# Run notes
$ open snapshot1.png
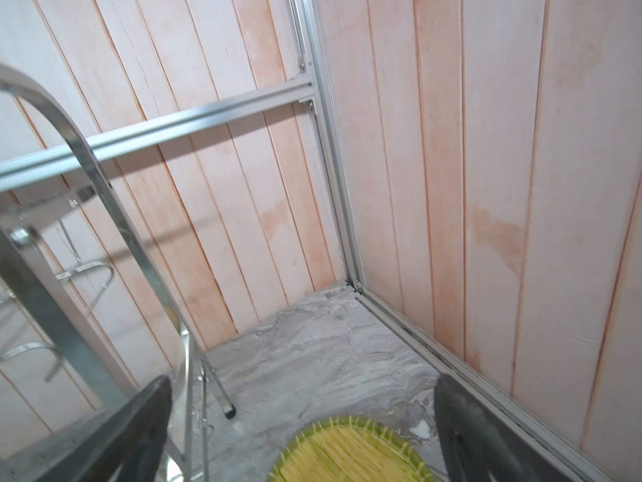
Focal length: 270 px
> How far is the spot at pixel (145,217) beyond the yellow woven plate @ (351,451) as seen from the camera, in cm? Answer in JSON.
{"answer_cm": 13.1}
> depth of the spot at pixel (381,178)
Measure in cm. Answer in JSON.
{"answer_cm": 45.0}
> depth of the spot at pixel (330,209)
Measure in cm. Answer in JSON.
{"answer_cm": 58.1}
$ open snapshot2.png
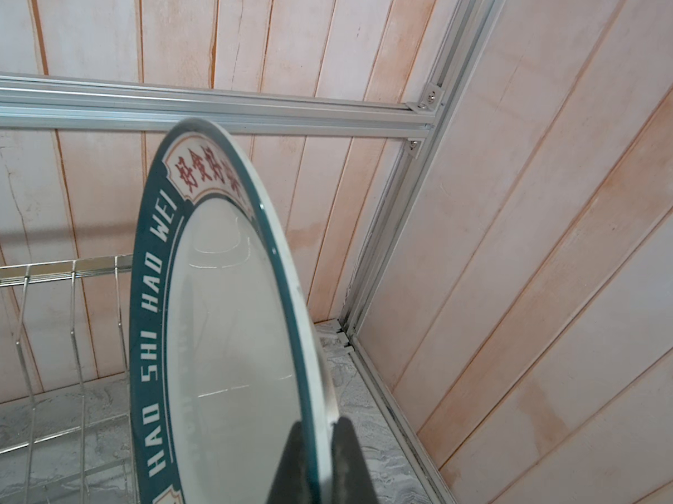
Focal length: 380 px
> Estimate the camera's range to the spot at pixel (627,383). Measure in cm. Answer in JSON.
{"answer_cm": 38.0}
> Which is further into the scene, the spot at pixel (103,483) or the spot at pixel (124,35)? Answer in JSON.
{"answer": "spot at pixel (103,483)"}
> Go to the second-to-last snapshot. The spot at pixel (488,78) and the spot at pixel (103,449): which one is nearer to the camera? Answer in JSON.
{"answer": "spot at pixel (103,449)"}
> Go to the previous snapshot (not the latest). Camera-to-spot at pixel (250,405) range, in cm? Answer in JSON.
{"answer_cm": 39.2}
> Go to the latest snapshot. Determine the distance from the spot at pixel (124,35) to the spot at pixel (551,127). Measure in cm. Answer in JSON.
{"answer_cm": 42.5}
